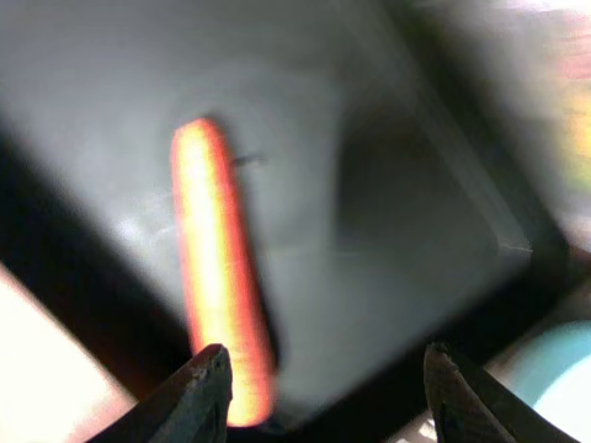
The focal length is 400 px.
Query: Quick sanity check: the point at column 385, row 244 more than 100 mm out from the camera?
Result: yes
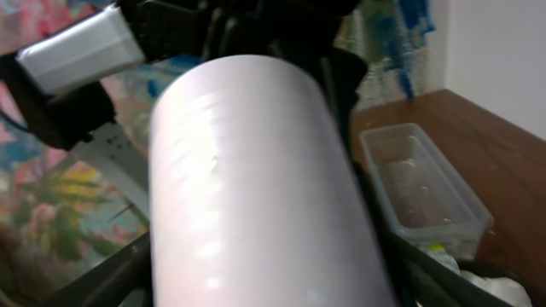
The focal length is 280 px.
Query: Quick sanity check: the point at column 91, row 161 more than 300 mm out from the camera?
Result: yes
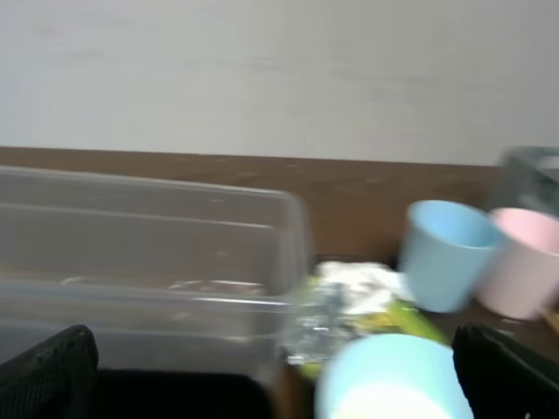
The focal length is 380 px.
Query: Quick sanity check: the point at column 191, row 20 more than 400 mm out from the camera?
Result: yes
